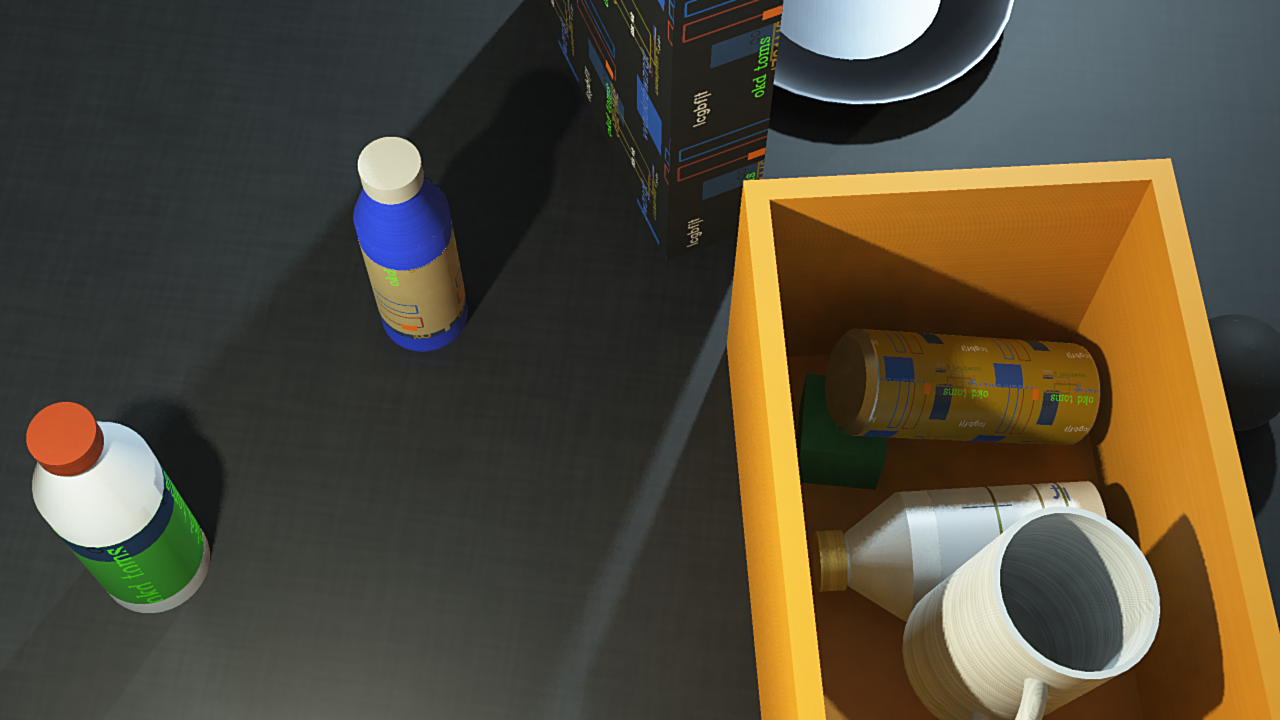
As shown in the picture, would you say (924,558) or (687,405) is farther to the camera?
(687,405)

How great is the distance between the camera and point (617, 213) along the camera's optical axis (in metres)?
1.00

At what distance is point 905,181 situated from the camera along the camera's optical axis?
80.9cm

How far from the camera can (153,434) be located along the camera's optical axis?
93.8 centimetres

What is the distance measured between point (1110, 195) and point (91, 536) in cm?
49.6

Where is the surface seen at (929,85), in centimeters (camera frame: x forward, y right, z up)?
(101.5, 16.8, 16.0)

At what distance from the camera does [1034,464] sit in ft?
3.04

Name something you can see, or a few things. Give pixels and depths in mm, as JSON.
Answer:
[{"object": "can", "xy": [961, 388], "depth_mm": 855}]

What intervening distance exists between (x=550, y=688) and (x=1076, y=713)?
10.33 inches

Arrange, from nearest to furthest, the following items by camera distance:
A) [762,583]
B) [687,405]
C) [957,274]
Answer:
1. [762,583]
2. [957,274]
3. [687,405]

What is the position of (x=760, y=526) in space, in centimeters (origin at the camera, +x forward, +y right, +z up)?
(81.8, 5.6, -7.8)

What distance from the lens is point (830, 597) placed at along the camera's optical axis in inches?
35.23

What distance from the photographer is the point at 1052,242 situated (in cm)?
85.8

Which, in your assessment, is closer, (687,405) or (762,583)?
(762,583)

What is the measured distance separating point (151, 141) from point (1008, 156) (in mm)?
500

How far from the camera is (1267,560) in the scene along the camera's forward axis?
907 millimetres

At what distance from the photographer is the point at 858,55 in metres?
1.04

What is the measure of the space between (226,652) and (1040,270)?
45.5cm
